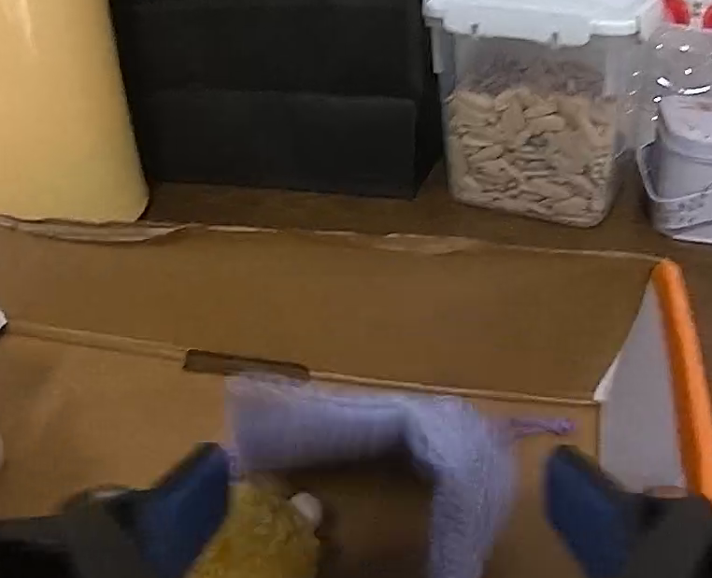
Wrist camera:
Operator: how far apart point column 690, row 264 and point column 684, row 182
Answer in centimeters.
Robot: 4.6 centimeters
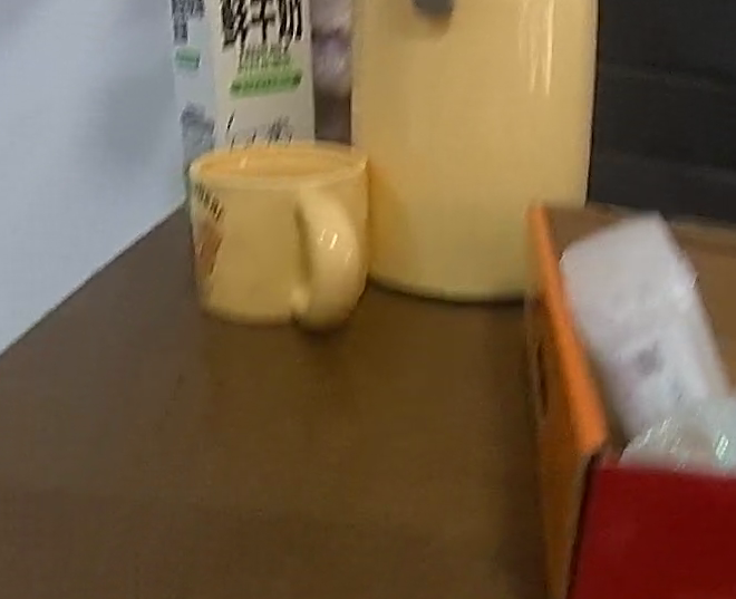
Operator: how far apart point column 485, row 296 and point column 672, row 78
Answer in centimeters.
Robot: 22.5 centimeters
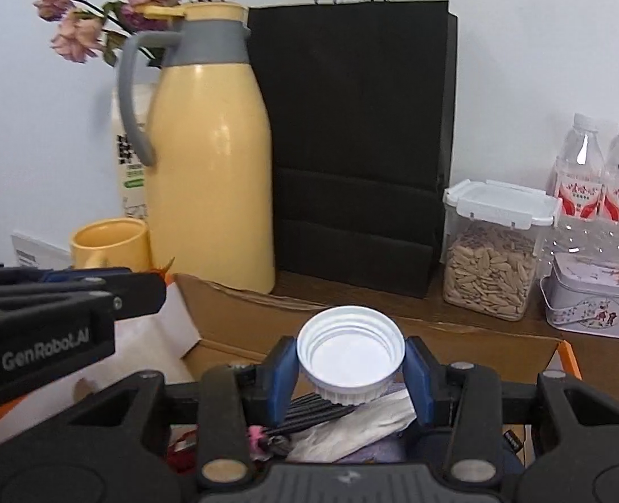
Operator: how far apart point column 41, row 186 and point column 572, row 178
Answer in centimeters.
Robot: 114.4 centimeters
